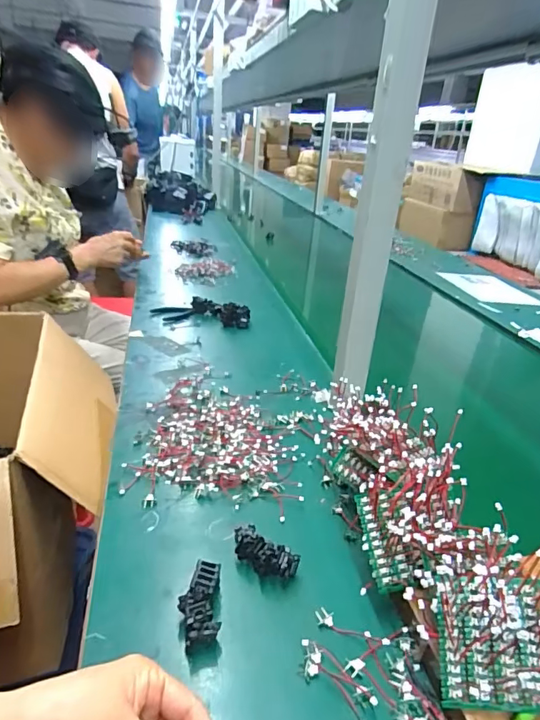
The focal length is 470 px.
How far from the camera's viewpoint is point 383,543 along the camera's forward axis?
0.389 m

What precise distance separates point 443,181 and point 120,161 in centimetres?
159.8

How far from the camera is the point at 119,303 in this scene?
1.920 metres

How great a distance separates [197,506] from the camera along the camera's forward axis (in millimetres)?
506

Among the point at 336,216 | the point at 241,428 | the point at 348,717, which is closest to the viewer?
the point at 348,717

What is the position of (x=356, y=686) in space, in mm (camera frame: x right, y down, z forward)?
(65, 243, 335)

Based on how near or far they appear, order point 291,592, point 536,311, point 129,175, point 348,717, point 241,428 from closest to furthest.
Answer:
point 348,717, point 291,592, point 241,428, point 536,311, point 129,175

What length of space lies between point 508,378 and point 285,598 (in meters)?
0.742

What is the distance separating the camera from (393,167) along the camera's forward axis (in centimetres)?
54.6

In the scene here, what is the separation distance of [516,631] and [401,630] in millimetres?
100

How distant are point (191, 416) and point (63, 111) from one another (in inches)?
34.94

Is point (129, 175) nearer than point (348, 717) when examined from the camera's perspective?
No

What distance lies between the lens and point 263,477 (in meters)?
0.540

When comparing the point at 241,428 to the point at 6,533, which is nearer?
the point at 6,533

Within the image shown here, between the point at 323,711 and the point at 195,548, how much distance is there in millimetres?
184

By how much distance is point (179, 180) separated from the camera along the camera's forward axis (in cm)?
256.9

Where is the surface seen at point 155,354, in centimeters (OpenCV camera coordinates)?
(-20.0, -0.8, 83.6)

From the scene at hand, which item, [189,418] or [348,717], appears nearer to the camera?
[348,717]

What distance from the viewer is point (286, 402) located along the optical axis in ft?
2.316

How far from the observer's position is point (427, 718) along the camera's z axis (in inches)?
12.37

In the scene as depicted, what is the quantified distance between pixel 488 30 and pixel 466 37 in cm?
4.2

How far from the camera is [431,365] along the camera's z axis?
1115mm

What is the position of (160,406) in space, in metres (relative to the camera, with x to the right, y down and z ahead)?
(-0.156, 0.068, 0.678)
